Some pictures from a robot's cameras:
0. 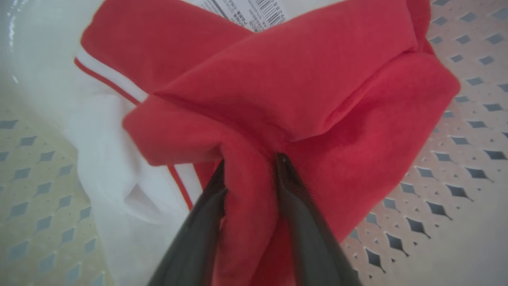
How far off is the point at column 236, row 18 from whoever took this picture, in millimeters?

approx. 133mm

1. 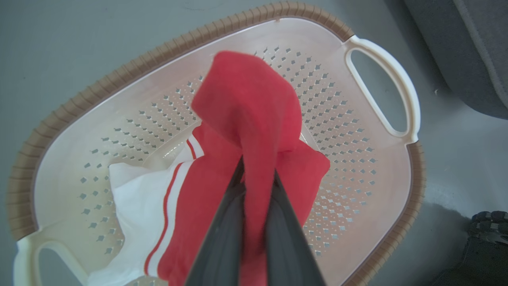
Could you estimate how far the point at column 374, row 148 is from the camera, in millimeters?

approx. 224mm

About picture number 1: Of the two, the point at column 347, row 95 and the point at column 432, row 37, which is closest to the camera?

the point at column 347, row 95

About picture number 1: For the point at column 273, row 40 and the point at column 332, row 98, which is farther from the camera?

the point at column 332, row 98

